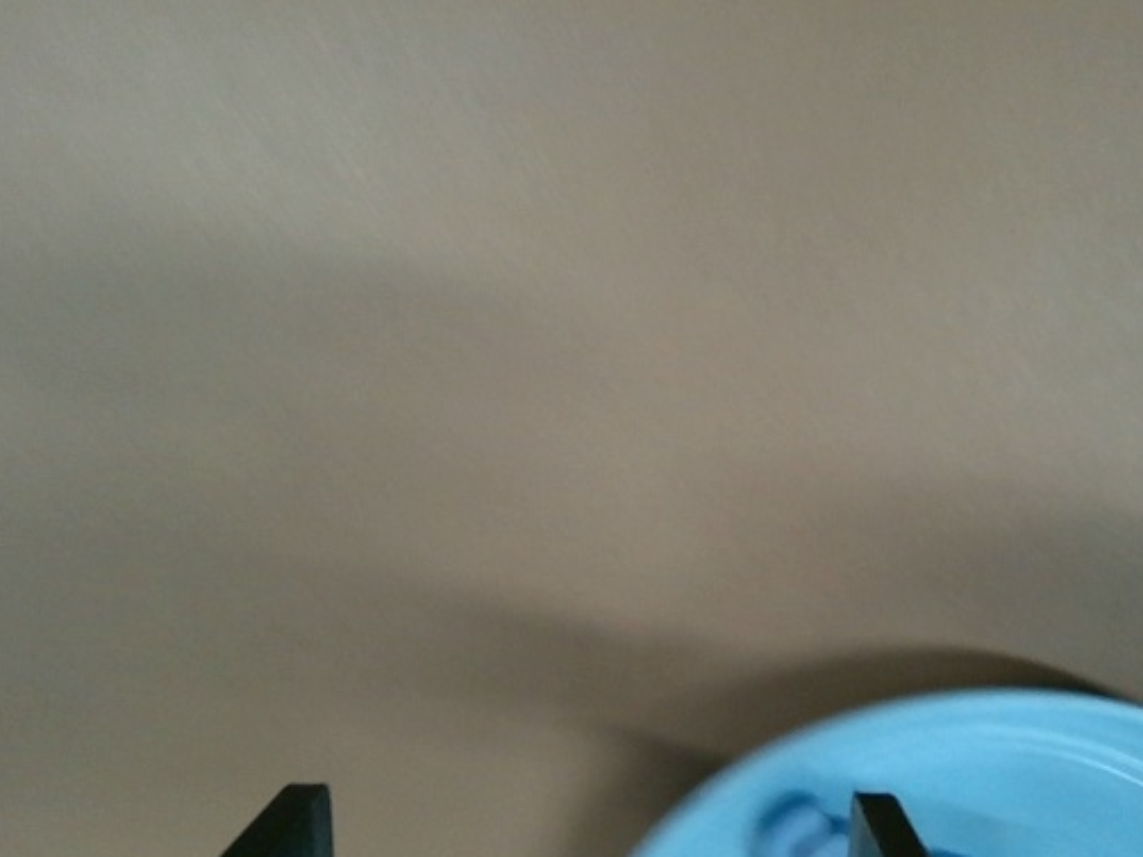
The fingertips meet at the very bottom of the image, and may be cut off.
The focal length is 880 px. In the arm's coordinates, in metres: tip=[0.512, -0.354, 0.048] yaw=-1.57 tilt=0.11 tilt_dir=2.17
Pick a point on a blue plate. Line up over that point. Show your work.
Blue plate: pixel (1112, 819)
Spot straight below the gripper: (624, 724)
Offset right in the image ~ 0.114 m
Offset up in the image ~ -0.019 m
Image right, in the arm's axes = (cos(yaw), sin(yaw)) = (cos(-1.57), sin(-1.57)) = (0.001, -1.000)
Image up, in the arm's axes = (-sin(yaw), cos(yaw)) = (1.000, 0.001)
Move = offset right * image right + offset up * image up = 0.114 * (0.001, -1.000) + (-0.019) * (1.000, 0.001) = (-0.019, -0.114) m
Goal = tip + move = (0.512, -0.354) + (-0.019, -0.114) = (0.493, -0.468) m
Length of the move = sqrt((-0.019)**2 + (-0.114)**2) = 0.116 m
Already lined up (within 0.02 m)? 0.116 >= 0.02, so no
